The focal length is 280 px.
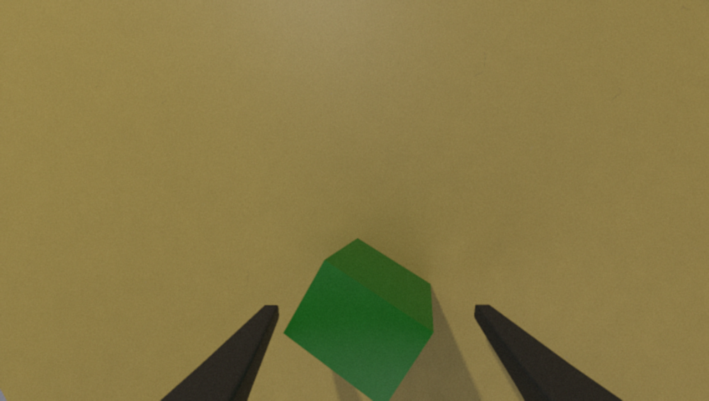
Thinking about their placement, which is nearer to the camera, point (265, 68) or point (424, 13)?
point (424, 13)

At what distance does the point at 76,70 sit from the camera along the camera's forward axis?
0.699ft

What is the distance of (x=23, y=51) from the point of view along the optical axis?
226mm

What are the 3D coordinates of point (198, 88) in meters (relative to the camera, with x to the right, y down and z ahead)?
(-0.103, -0.074, 0.187)

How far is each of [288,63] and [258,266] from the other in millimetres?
126

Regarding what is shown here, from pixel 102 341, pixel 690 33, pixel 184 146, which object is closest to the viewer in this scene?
pixel 690 33

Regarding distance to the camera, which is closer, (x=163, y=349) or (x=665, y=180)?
(x=665, y=180)

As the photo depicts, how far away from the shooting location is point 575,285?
0.138m

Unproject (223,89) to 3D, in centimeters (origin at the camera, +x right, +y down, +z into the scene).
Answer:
(-8.4, -7.1, 18.3)

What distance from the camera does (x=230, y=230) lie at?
0.604 ft

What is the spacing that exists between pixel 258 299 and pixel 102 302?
0.132 m

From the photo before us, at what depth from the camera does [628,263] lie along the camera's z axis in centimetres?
13.3

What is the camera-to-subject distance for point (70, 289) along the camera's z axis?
0.220 meters

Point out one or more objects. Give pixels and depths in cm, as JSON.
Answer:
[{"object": "block", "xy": [364, 319], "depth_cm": 10.6}]

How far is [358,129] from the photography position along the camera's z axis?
16.2cm

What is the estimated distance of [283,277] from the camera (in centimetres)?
17.6

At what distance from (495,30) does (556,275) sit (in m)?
0.126

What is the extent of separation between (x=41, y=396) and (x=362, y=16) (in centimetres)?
37.6
